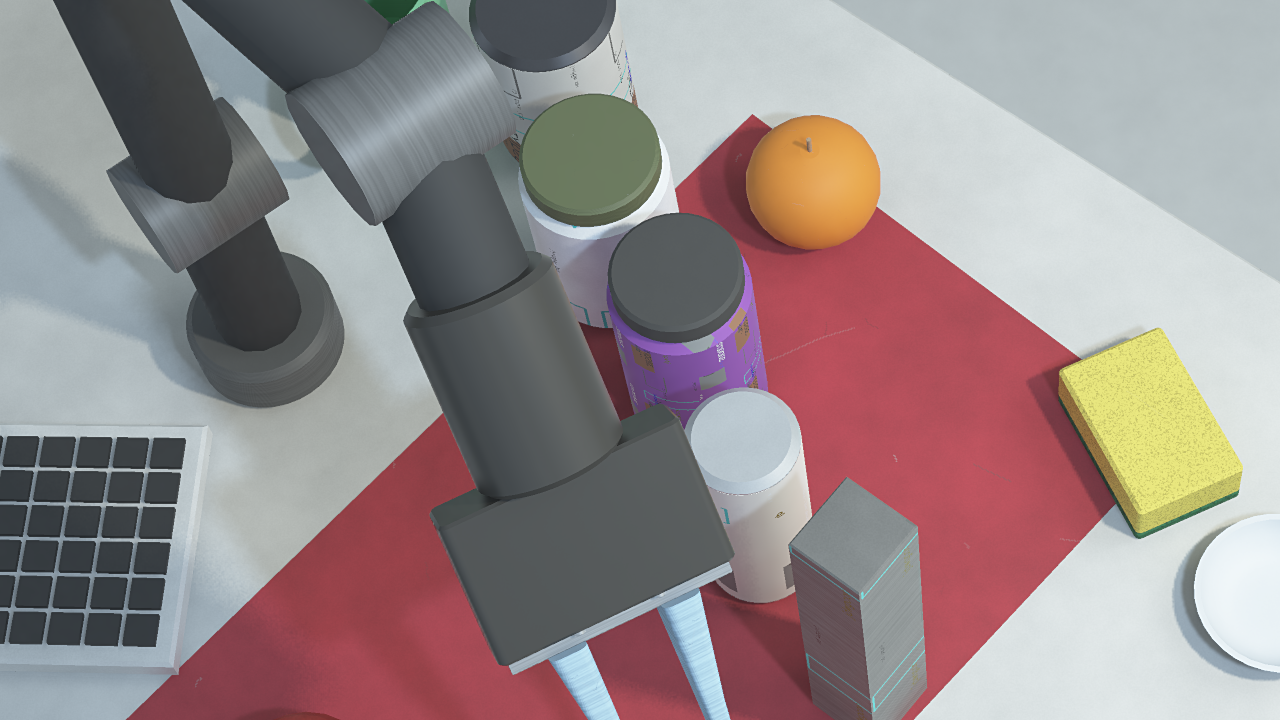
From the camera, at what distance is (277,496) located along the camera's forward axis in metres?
1.483

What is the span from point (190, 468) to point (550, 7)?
0.956 ft

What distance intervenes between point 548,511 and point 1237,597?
428 mm

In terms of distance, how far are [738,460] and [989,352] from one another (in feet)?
0.698

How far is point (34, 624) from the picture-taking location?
1445 millimetres

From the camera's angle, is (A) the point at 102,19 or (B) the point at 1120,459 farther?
(B) the point at 1120,459

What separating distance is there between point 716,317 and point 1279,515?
287 mm

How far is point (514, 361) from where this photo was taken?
108.4 centimetres

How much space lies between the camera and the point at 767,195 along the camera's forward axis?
57.98 inches

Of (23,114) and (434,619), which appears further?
(23,114)

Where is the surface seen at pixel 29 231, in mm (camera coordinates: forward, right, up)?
(1570, -324, 68)

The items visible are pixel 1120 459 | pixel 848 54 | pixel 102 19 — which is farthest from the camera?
pixel 848 54

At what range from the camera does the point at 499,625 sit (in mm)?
1123

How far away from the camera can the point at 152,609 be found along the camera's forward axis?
1.444 meters

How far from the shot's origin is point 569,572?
112.4cm

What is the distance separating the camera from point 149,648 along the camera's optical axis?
143.6cm

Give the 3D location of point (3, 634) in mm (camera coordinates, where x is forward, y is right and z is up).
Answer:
(1445, -310, -134)
